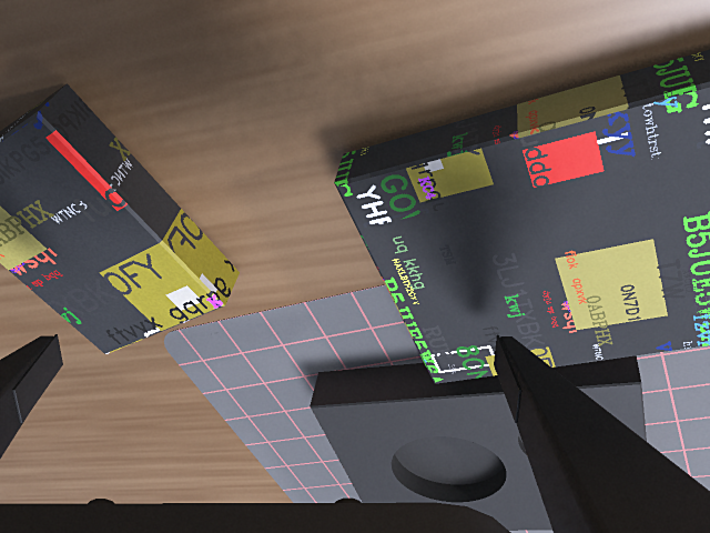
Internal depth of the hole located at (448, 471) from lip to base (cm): 0.7
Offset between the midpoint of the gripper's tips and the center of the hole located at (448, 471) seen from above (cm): 9.0
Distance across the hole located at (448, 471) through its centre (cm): 3.9
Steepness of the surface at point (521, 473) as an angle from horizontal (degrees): 0
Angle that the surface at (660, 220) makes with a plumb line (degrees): 90
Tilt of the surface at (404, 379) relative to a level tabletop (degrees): 90
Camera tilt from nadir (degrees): 42
